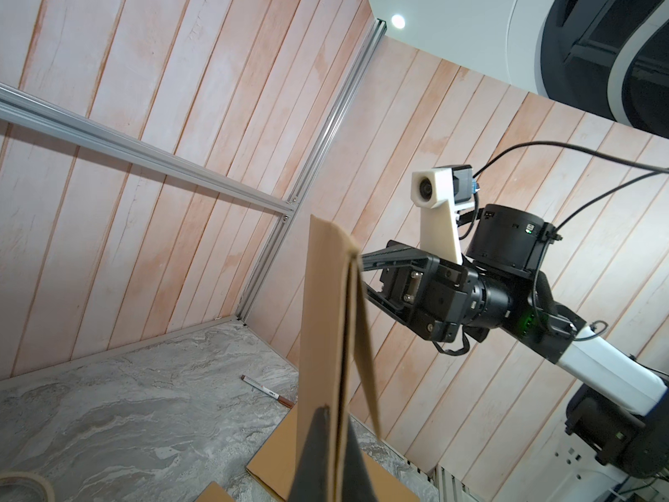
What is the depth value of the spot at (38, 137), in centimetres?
Approximately 34.5 cm.

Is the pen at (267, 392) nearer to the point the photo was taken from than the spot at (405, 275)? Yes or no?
No.

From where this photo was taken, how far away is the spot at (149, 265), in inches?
Approximately 22.3 in.

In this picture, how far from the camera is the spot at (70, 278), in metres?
Approximately 0.447 m.

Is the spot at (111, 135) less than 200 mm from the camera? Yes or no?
No.

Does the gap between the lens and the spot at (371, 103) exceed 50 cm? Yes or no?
Yes.

